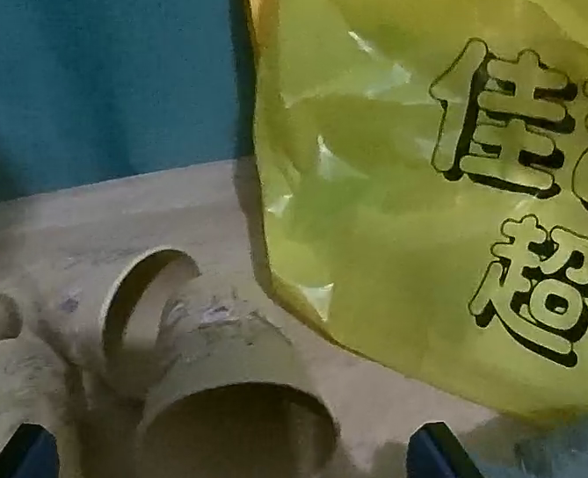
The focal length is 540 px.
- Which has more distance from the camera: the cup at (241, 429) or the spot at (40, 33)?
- the spot at (40, 33)
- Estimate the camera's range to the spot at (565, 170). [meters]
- roughly 0.200 meters
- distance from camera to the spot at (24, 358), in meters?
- roughly 0.205 meters
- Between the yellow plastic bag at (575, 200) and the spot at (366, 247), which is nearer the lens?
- the yellow plastic bag at (575, 200)
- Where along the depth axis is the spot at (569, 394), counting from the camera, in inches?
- roughly 7.7 inches
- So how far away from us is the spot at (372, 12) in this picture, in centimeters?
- roughly 21.4 centimeters
